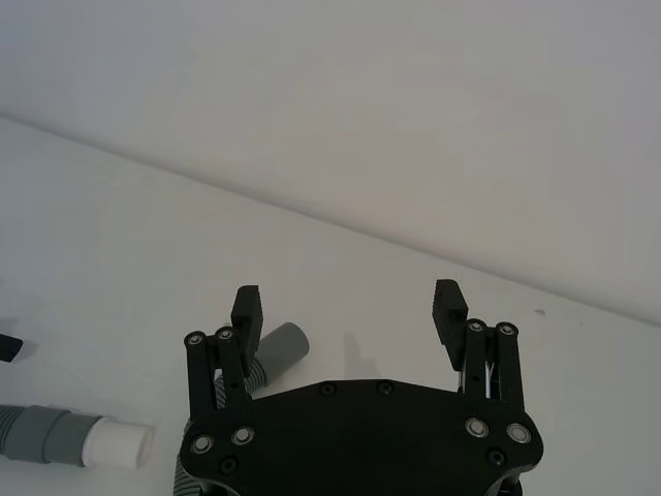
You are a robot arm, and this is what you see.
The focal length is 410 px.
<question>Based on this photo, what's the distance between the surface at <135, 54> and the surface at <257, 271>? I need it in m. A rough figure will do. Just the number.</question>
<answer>0.26</answer>
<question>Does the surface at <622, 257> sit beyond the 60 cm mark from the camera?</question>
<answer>No.</answer>
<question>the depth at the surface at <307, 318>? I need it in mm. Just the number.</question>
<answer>337</answer>
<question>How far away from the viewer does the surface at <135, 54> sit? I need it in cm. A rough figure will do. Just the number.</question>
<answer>41</answer>
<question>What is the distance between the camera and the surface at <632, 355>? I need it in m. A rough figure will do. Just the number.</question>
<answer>0.36</answer>
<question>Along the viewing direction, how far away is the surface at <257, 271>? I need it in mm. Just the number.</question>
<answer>367</answer>
